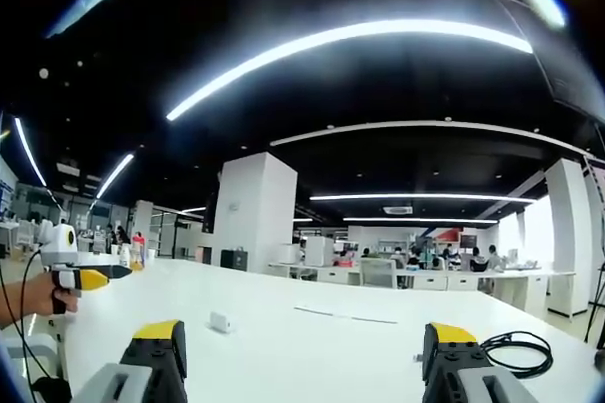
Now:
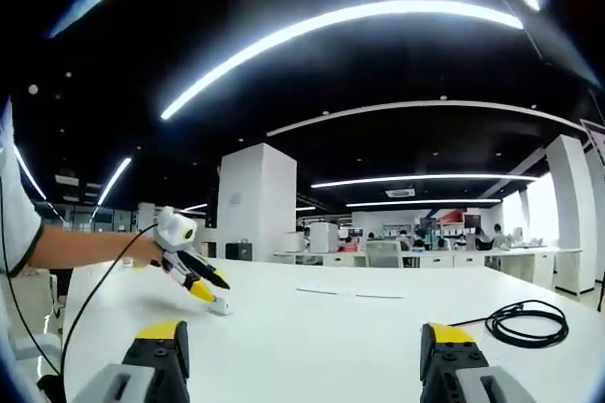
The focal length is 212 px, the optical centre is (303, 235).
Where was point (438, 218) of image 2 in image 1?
[434, 237]
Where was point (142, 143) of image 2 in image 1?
[145, 141]
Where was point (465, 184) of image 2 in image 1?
[463, 204]
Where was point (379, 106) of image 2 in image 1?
[383, 123]
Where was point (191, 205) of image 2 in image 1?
[189, 207]
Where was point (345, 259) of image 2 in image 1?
[339, 274]
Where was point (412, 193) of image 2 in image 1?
[410, 211]
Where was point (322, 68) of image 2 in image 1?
[330, 82]
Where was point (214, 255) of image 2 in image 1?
[209, 261]
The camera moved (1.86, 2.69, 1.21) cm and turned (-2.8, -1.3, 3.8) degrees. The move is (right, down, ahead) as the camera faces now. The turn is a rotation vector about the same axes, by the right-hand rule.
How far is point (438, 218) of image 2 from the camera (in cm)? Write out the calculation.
Match in image 1: (434, 237)
Lens distortion: too large to triangulate
Estimated depth ≈ 530.1 cm
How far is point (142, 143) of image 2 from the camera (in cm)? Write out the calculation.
Match in image 1: (145, 141)
Lens distortion: too large to triangulate
Estimated depth ≈ 287.4 cm
